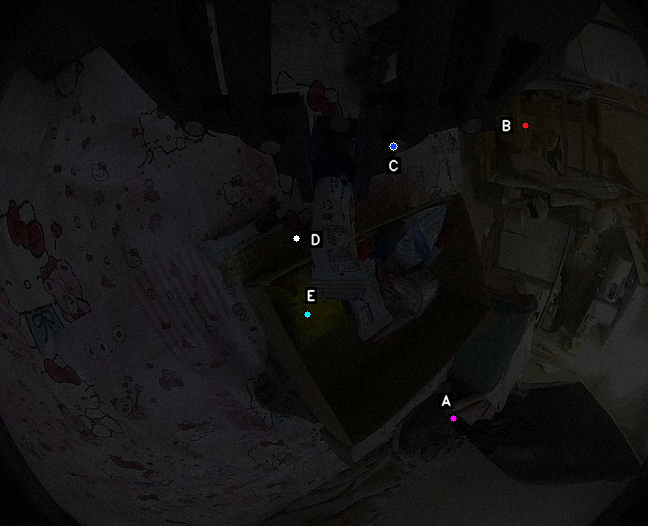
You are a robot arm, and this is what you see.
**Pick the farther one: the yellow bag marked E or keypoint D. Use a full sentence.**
When the yellow bag marked E and keypoint D are compared by camera distance, the farther is keypoint D.

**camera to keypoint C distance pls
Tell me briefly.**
Keypoint C appears at a camera distance of 7.6 centimetres.

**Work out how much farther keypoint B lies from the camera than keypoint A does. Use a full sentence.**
The depth offset of keypoint B relative to keypoint A is 36.9 centimetres.

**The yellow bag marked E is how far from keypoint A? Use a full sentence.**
Going straight from keypoint A to the yellow bag marked E covers 100.1 centimetres.

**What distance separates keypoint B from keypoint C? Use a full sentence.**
A string stretched from keypoint B to keypoint C would measure 192.4 centimetres.

